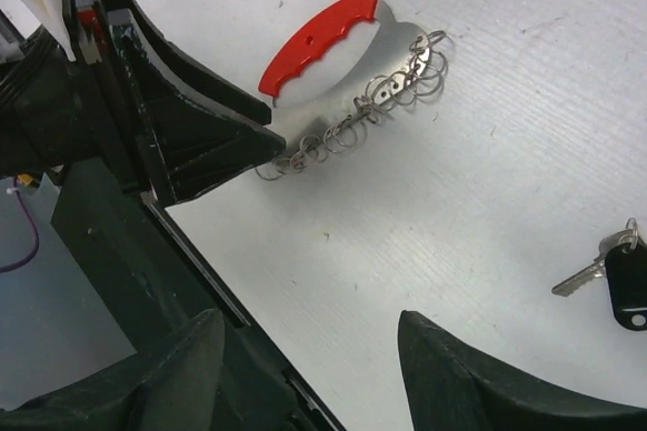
Prompt: gripper left or right of the silver key at column 590, row 272?
Response: left

Prompt: To bring the red grip to the black-tagged key at column 629, row 267, should the robot move it toward the left or the right side of the image?
Response: right

Prompt: In the image, is the black-tagged key at column 629, row 267 up or down from the red grip?
Response: down

